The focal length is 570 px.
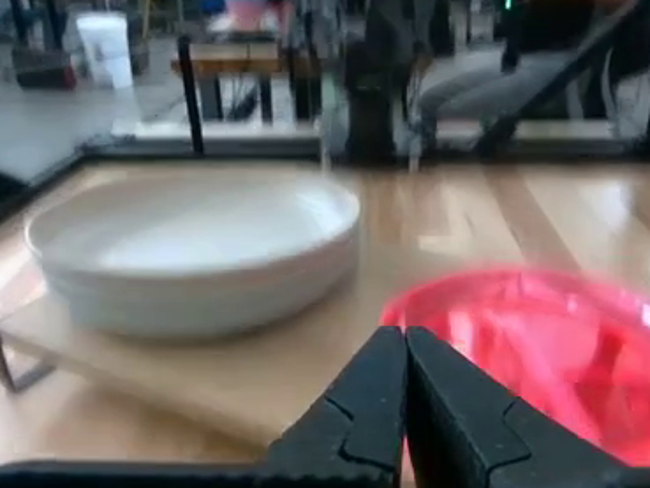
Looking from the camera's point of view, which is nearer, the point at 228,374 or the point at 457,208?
the point at 228,374

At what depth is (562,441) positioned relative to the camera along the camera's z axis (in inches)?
2.41

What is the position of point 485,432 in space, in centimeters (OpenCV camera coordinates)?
(1.8, 2.2, 6.4)

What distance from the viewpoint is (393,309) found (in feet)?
1.024

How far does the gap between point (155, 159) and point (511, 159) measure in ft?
1.513

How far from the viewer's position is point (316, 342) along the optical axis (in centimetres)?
31.4

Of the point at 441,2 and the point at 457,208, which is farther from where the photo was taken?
the point at 457,208

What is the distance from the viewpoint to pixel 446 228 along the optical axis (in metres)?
0.556

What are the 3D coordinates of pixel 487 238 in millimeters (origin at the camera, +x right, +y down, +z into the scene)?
(153, -5, 531)

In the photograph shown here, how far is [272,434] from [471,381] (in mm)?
197

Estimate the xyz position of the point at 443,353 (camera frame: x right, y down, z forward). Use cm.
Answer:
(1.9, 1.7, 8.9)

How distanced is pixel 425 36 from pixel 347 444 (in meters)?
0.475

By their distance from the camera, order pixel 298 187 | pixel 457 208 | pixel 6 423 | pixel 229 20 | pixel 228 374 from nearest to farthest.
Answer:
pixel 228 374 < pixel 6 423 < pixel 298 187 < pixel 457 208 < pixel 229 20

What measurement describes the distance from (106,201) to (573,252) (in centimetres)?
38.7

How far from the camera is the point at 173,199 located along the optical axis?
0.437 meters

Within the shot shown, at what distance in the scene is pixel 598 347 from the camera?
0.295m

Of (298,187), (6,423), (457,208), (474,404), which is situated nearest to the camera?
(474,404)

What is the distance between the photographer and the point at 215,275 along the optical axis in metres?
0.276

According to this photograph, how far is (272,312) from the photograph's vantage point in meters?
0.301

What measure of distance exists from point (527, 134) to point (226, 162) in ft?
1.368

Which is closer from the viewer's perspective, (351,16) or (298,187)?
(298,187)

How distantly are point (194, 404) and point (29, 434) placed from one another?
0.118 meters

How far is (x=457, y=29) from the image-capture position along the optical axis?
521 mm
